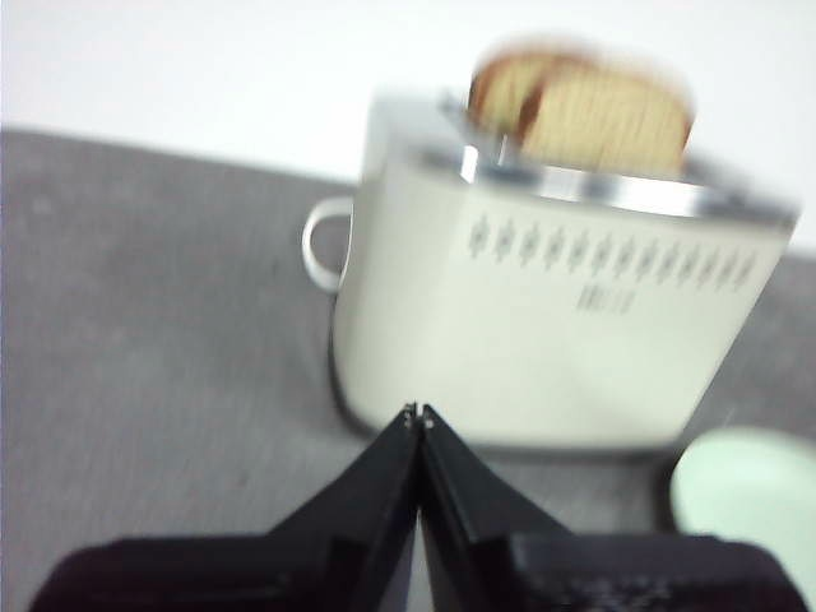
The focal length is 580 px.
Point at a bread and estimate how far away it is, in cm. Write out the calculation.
Position in the image: (598, 116)
Edges: (523, 106), (689, 132)
Apparent size = √((689 − 523)² + (132 − 106)²) = 168 px
Physical size ≈ 9.6 cm
Depth = focal length × physical size / apparent size = 580 × 9.6 / 168 = 33.1 cm
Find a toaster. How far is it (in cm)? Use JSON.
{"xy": [547, 319], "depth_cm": 31.4}
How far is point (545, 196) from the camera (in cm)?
27.7
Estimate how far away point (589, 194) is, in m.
0.28
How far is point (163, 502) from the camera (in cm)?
29.8
